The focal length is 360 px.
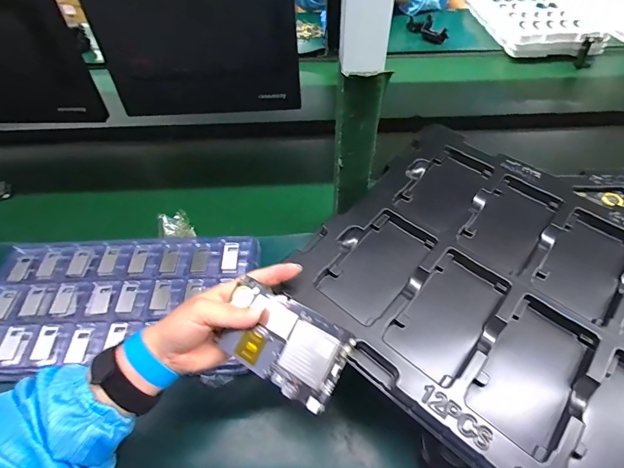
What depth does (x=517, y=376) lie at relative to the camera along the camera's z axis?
370mm

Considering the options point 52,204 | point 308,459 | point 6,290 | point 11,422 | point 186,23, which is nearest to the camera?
point 11,422

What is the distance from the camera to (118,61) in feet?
2.260

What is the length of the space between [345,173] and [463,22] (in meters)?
1.133

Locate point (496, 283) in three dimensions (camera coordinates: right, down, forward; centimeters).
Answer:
(19.1, 5.1, 37.5)

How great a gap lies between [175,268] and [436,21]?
1.219m

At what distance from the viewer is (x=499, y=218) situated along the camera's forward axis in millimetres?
430

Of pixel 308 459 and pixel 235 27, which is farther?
pixel 235 27

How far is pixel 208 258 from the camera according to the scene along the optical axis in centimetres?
57.3

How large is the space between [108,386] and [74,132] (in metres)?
0.796

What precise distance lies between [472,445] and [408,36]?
127.5 centimetres

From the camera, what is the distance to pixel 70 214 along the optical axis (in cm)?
88.2

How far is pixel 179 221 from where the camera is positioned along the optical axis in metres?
0.615

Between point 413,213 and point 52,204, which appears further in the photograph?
point 52,204

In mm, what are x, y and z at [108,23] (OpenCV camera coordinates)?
(-340, -354, 616)

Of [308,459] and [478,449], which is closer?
[478,449]

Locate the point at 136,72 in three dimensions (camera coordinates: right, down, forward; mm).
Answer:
(-340, -316, 714)

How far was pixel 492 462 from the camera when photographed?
279 mm

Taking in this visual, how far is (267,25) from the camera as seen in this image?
0.695 metres

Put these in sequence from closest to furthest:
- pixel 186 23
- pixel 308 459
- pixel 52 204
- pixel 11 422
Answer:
pixel 11 422 → pixel 308 459 → pixel 186 23 → pixel 52 204

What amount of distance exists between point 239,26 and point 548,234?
63.4 cm

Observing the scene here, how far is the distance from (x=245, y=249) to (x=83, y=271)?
24.6 centimetres

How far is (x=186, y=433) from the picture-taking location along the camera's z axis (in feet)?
1.498
